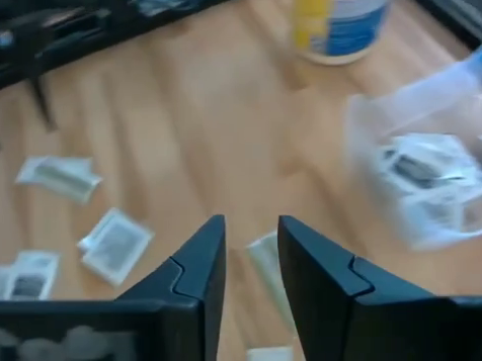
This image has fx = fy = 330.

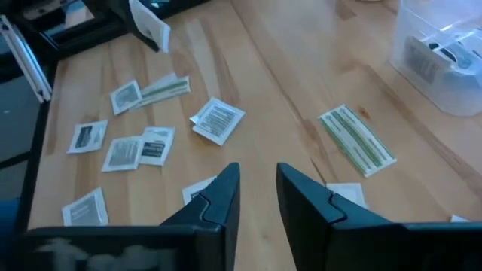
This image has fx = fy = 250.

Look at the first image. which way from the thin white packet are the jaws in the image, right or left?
right
